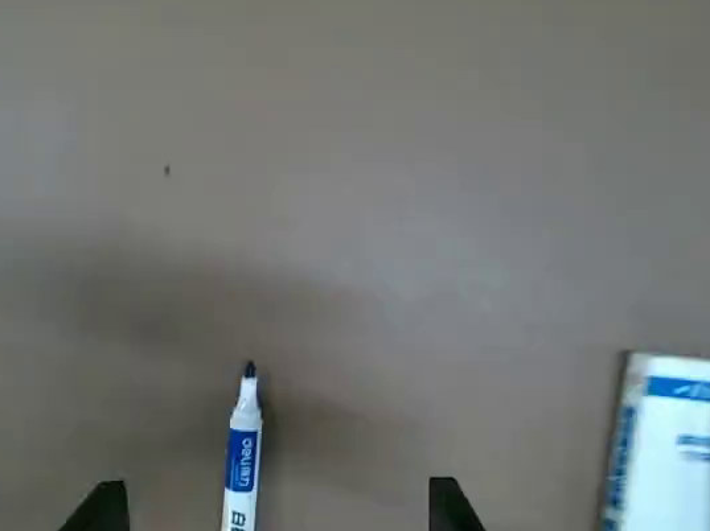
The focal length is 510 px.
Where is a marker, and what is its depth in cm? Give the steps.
Position in the image: (239, 501)
Opposite edges: (225, 489), (258, 491)
Size in the image = sqrt((258 - 225)^2 + (491 - 489)^2) = 33 px
Physical size ≈ 1.5 cm
Distance = focal length * physical size / size in the image = 510 * 1.5 / 33 = 23.2 cm
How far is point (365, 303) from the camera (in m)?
0.24
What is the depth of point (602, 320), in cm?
23.5
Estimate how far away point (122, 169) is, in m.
0.24
